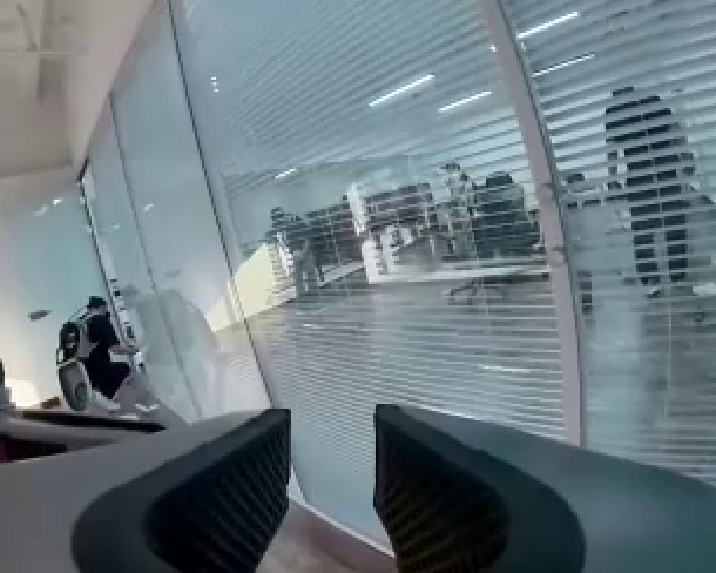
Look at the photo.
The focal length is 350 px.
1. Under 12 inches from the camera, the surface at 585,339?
No
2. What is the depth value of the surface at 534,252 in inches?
The surface at 534,252 sits about 24.3 inches away.
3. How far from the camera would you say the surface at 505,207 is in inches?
Roughly 24.5 inches.
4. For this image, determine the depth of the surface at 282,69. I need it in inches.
I'd say 33.2 inches.
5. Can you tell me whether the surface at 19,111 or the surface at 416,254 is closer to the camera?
The surface at 416,254 is closest.
